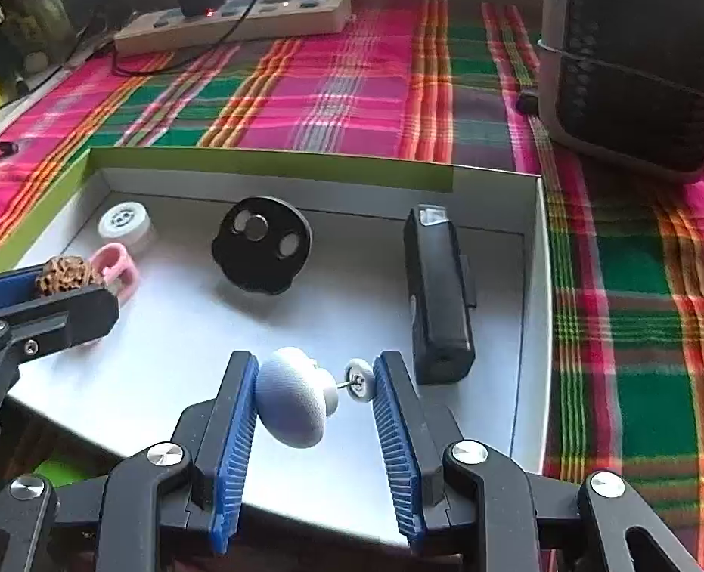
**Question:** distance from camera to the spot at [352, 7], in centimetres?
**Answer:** 43.6 cm

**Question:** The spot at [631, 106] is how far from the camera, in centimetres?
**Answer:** 19.7 cm

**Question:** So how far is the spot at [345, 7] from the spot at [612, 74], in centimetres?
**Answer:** 29.1 cm

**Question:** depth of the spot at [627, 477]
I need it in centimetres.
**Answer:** 13.6 cm

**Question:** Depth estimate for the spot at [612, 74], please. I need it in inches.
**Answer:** 7.6 in

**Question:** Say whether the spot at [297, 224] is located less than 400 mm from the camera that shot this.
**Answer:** Yes

